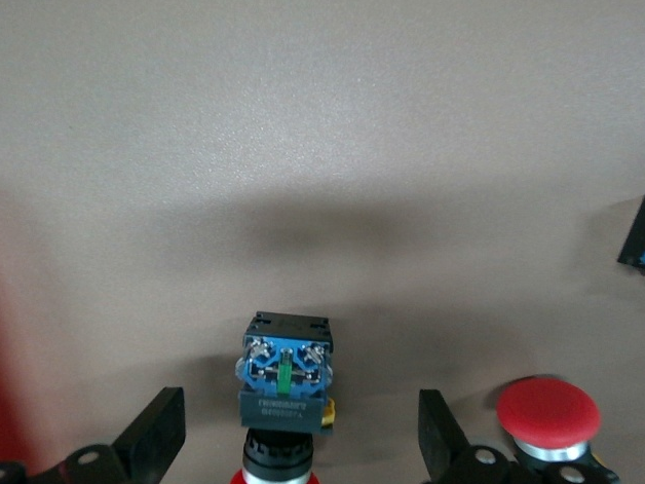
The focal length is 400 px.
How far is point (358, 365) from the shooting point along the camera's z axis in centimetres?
17.9

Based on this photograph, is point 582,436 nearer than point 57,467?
No

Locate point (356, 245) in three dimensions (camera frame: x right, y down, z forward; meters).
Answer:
(0.015, 0.001, 0.171)

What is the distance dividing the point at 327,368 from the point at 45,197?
135 mm

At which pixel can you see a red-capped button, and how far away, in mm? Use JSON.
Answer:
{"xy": [287, 380], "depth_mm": 151}

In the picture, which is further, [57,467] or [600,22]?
[600,22]

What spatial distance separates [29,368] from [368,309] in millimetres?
152

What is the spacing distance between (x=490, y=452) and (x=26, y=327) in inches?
7.40

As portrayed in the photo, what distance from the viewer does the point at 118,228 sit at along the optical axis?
16.8 cm

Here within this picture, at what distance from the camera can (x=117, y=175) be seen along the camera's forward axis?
0.165m

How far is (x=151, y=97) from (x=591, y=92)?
0.591 ft

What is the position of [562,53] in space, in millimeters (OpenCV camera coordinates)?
(98, -77, 161)

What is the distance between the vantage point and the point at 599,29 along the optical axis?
15.9cm

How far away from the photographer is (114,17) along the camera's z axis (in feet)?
0.511

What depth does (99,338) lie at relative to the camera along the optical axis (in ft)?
0.573

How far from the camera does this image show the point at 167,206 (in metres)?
0.167

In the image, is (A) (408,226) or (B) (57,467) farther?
(A) (408,226)

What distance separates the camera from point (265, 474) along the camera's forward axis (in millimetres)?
153
